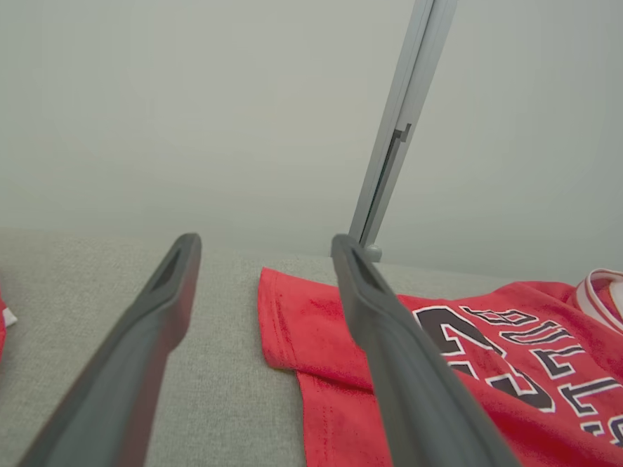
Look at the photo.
How far is the point at (525, 432) from me, looking through this camera, in mm? 233
How far is the point at (462, 443) from me, looking through this camera, in mm? 56
How far is the point at (47, 135) from me, looking through this camera, in mm? 572
How far is the point at (128, 289) from me, looking through this camera, in mm? 302
How far is the point at (141, 383) from me, looking through this camera, in mm? 62
How far is the point at (88, 255) from me, looking through this camera, in mm? 340
is the point at (346, 8) closer than 1000 millimetres to the camera
Reply YES or NO. YES
